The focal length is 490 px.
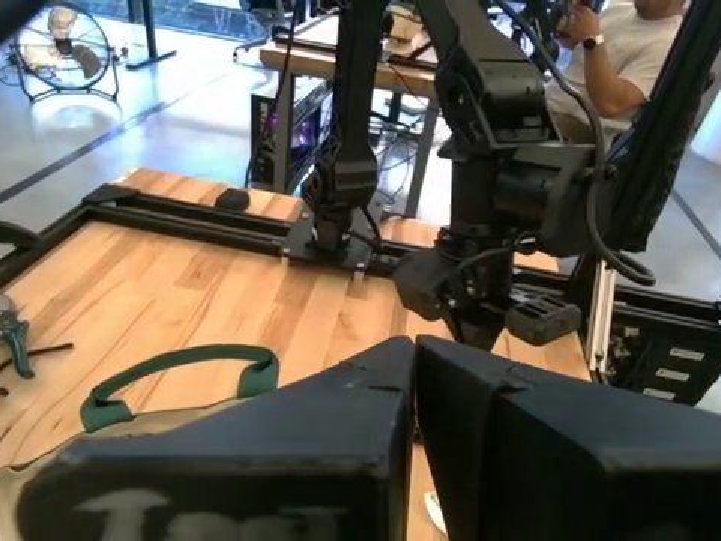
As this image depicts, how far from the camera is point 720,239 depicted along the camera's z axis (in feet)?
9.60

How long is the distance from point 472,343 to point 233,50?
492.1 centimetres

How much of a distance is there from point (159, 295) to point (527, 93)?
1.589 feet

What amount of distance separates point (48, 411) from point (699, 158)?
5.04 meters

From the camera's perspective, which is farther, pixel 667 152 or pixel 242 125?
pixel 242 125

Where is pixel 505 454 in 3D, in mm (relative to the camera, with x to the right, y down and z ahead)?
(18, 22, 59)

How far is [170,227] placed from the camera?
0.73 meters

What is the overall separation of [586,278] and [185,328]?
524 mm

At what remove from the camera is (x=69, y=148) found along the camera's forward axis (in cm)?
284.2

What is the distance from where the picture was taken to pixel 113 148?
291.7 cm

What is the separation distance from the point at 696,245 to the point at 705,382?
259.5cm

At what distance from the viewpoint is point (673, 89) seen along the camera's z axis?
1.676 feet

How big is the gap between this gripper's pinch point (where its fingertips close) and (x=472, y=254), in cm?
30.3

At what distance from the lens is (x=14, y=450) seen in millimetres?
427

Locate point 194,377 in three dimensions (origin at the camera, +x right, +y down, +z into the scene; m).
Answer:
(-0.176, 0.114, 0.517)

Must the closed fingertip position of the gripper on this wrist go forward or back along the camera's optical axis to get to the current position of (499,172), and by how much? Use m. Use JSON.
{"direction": "forward", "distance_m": 0.271}

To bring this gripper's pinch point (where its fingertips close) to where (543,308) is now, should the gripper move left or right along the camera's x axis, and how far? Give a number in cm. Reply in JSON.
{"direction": "right", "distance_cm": 13.5}

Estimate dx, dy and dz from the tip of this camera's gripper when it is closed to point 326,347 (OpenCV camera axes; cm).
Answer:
(-5.2, 7.2, 46.9)

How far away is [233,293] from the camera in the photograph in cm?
63.9

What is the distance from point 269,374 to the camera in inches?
13.22

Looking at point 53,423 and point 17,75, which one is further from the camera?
point 17,75

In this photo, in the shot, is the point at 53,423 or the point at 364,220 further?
the point at 364,220

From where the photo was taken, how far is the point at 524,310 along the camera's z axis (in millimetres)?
393

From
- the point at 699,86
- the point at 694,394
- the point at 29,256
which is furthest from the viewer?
the point at 694,394

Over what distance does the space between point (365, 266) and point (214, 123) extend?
3053 millimetres

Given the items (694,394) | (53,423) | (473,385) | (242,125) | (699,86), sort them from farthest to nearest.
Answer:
1. (242,125)
2. (694,394)
3. (699,86)
4. (53,423)
5. (473,385)

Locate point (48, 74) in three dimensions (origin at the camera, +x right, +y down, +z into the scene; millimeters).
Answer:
(-2166, -1363, 3401)
